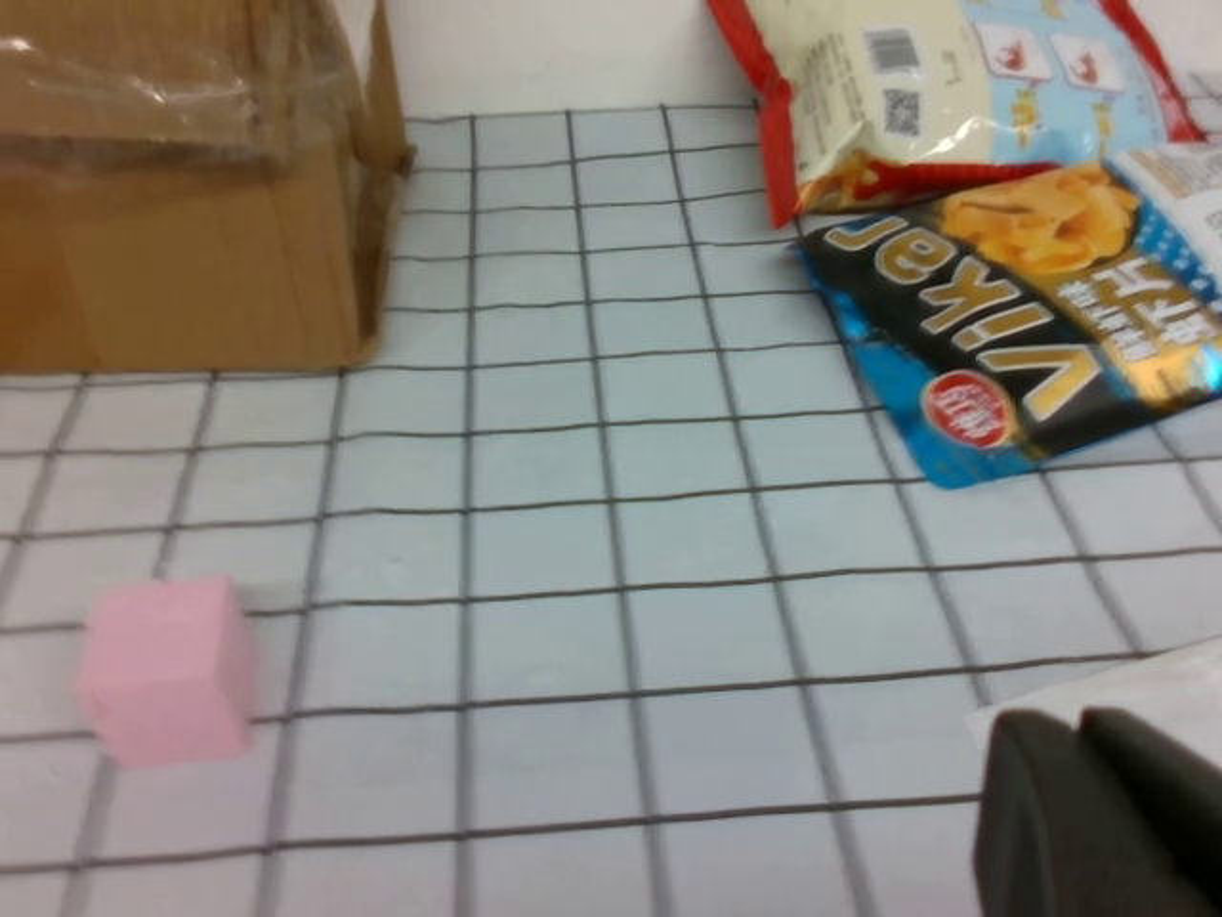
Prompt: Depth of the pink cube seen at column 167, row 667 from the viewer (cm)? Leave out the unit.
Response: 30.2

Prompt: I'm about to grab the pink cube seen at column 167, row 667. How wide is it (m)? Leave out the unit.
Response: 0.048

